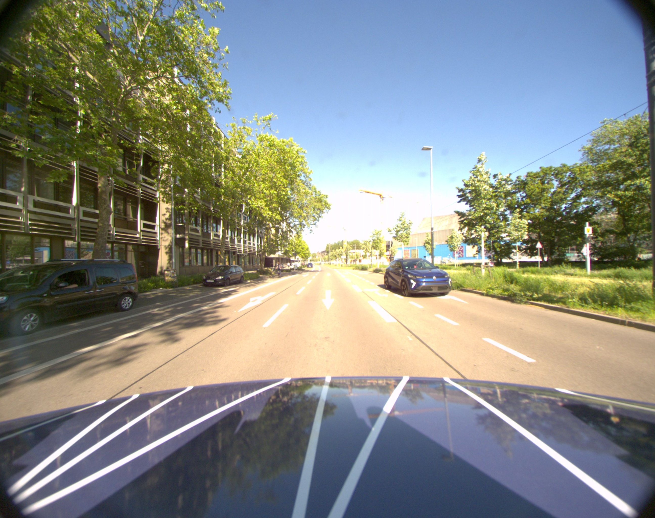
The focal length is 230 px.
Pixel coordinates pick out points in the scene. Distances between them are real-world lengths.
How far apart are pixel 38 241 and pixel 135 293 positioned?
12.4 metres

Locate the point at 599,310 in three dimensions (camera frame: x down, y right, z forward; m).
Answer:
(1.19, 6.64, 5.64)

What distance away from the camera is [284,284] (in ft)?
58.3

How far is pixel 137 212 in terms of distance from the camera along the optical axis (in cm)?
1965

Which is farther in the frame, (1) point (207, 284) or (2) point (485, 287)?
(1) point (207, 284)

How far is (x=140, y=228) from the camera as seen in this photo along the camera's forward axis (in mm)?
19869

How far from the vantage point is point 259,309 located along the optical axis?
8.54 m

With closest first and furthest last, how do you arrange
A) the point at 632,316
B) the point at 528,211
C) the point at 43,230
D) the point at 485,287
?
the point at 632,316, the point at 485,287, the point at 43,230, the point at 528,211

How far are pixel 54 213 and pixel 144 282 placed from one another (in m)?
8.14

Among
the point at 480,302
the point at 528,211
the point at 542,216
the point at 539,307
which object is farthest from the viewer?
the point at 528,211

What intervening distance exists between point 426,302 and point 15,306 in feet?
37.8

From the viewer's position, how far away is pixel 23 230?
1221 centimetres

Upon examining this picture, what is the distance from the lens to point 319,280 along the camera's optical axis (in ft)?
66.0

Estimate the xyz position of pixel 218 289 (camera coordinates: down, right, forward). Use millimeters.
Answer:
(1920, -7504, 15684)

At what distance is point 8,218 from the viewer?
12.3 meters

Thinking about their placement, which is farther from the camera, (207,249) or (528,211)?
(528,211)

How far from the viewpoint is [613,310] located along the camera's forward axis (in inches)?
218

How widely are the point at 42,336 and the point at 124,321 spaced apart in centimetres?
172

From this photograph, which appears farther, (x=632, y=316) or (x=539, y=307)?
(x=539, y=307)

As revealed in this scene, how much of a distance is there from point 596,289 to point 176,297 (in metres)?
17.0

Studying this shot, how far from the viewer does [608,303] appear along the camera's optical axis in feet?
19.1

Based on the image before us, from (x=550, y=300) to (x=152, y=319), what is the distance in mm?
12722

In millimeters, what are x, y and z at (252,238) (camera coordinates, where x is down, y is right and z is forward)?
(-4227, -14026, 42423)
